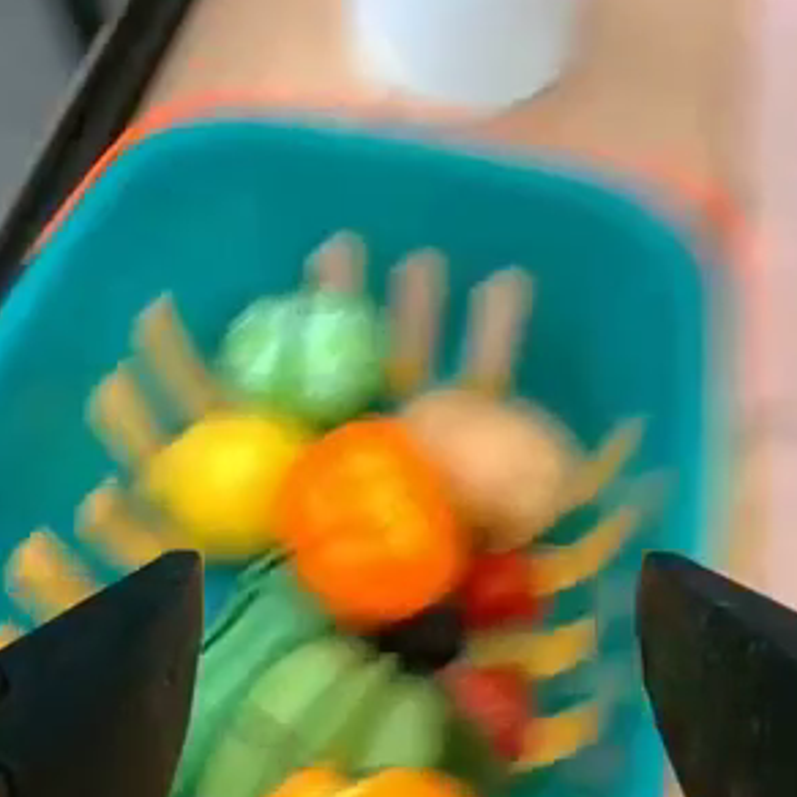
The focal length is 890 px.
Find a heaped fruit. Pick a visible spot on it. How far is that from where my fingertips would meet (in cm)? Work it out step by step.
Where the fingertips would meet: pixel (425, 592), depth ≈ 11.0 cm
Heaped fruit: pixel (364, 528), depth ≈ 21.2 cm
Ahead = object depth − fingertip depth = 21.2 − 11.0 = 10.2 cm
Right of the fingertips ≈ -0.5 cm
Down from the fingertips ≈ 0.3 cm
Straight-line distance = √(ahead² + right² + down²) = √(10.2² + (-0.5)² + 0.3²) = 10.2 cm
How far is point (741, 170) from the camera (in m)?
0.347
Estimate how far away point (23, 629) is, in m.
0.225
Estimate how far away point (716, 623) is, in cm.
8.6
